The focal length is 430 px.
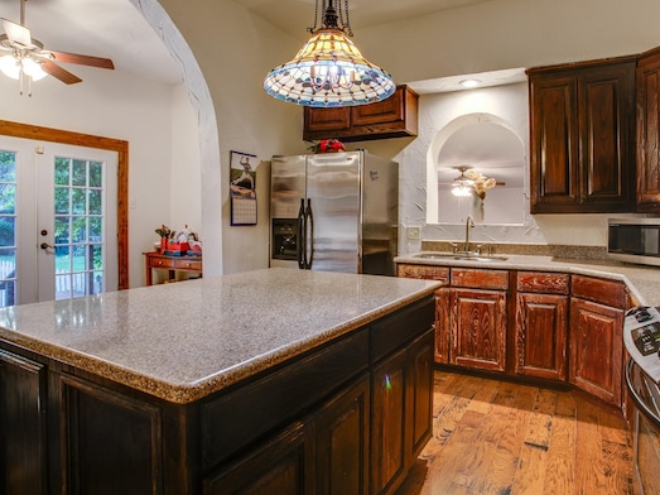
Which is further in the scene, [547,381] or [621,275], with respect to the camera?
[547,381]

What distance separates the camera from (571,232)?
3.32 m

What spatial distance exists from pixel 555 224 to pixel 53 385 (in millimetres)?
3386

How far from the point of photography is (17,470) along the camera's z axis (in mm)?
1339

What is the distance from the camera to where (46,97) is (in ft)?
15.2

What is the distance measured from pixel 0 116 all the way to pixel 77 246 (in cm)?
145

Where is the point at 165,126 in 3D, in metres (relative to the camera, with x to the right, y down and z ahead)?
(-2.11, -1.56, 5.72)

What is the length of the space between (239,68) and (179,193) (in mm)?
2627

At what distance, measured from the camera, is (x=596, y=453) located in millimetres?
2132

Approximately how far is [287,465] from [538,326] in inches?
92.4

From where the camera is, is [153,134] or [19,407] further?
[153,134]

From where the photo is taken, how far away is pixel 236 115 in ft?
11.5

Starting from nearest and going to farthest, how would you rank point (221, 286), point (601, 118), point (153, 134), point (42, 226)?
point (221, 286), point (601, 118), point (42, 226), point (153, 134)

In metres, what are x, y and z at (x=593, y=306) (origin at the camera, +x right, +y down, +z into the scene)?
(1.62, 0.36, 2.58)

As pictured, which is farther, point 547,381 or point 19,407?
point 547,381

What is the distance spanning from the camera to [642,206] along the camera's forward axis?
8.82 ft

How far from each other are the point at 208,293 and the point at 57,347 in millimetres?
744

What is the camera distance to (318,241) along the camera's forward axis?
3.56 metres

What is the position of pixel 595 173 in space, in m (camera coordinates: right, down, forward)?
(1.81, -0.50, 2.87)

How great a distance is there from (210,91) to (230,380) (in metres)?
2.84

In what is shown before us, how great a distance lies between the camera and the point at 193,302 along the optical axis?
165cm

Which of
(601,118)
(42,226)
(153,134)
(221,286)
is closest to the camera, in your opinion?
(221,286)

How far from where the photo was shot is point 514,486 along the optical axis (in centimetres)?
190
